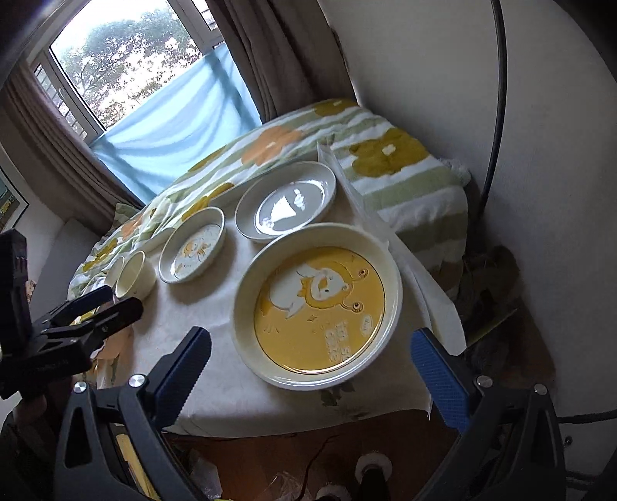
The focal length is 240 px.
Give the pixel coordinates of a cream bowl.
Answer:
[135, 276]

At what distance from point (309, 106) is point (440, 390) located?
1.37m

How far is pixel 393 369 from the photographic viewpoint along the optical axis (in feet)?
0.67

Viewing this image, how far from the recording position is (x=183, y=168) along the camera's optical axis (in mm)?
1400

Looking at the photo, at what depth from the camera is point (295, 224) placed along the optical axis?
0.37 m

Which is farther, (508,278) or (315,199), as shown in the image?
(508,278)

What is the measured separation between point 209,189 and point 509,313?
1293mm

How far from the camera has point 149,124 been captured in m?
1.08

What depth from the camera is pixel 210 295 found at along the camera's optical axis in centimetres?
34.9

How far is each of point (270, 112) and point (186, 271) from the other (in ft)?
3.92

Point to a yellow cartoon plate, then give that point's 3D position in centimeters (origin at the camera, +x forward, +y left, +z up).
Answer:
(316,308), at (26.1, -0.8, -5.1)

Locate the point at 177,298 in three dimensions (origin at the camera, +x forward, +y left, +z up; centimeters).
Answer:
(37.5, 23.8, -6.4)

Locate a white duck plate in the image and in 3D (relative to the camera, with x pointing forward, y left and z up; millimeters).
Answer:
[193,247], at (438, 236, 32)

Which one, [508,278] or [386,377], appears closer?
[386,377]

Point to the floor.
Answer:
(289, 463)

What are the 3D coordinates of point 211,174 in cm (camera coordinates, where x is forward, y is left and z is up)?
(102.5, 47.9, 43.1)

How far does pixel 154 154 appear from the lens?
1.24 m

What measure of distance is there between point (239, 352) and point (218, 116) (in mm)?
1534

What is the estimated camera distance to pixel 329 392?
0.702ft

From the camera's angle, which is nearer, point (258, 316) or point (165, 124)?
point (258, 316)

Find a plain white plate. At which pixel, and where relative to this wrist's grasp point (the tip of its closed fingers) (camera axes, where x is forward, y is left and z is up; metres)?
(287,204), offset (0.270, 0.039, 0.137)

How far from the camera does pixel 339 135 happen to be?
0.83m
